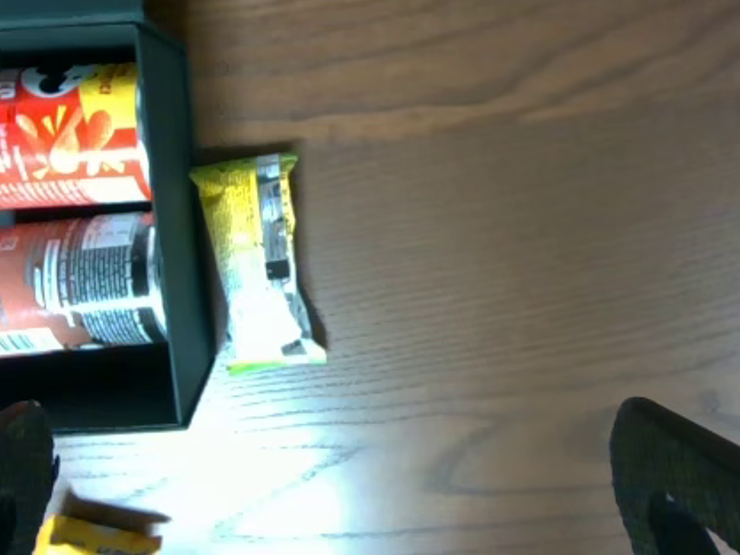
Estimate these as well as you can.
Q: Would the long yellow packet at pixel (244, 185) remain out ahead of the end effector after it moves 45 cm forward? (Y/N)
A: N
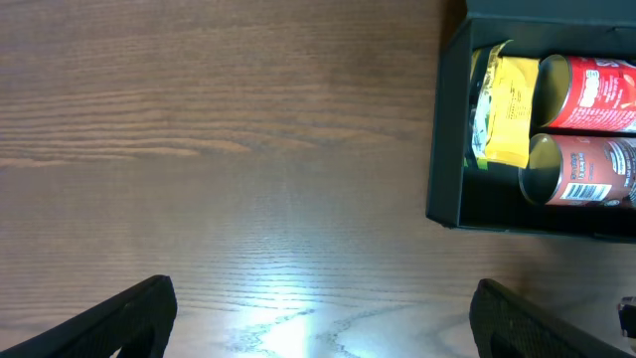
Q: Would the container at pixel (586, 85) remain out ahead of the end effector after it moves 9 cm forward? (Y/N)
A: Y
